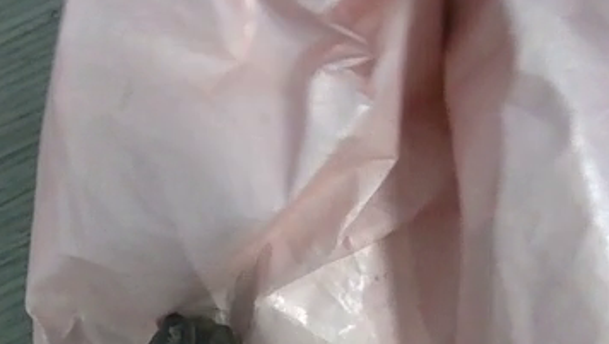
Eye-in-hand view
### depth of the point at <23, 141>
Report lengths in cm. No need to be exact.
15 cm

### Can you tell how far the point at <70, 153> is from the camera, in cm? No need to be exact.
13 cm

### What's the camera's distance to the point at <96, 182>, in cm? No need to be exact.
13 cm

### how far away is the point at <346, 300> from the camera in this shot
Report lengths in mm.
154 mm

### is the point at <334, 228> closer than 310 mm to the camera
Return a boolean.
True

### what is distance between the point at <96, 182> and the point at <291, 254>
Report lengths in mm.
40 mm

